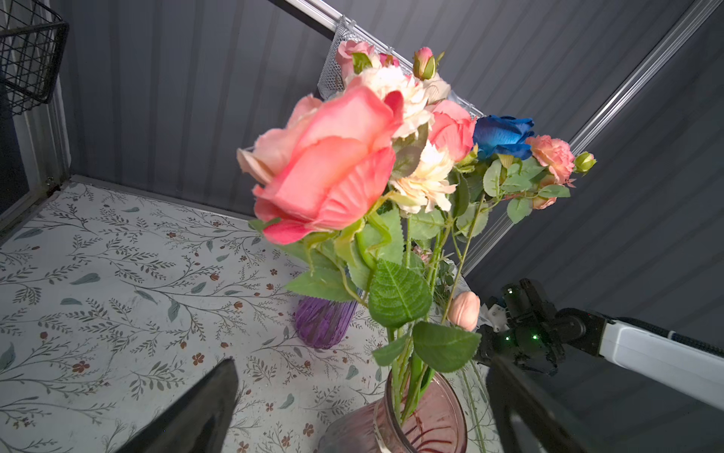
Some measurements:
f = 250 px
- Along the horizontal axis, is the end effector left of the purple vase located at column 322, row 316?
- No
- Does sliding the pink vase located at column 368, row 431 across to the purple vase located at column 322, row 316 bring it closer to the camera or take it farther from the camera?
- Farther
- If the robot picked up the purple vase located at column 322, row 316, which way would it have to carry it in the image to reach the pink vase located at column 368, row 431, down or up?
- Down
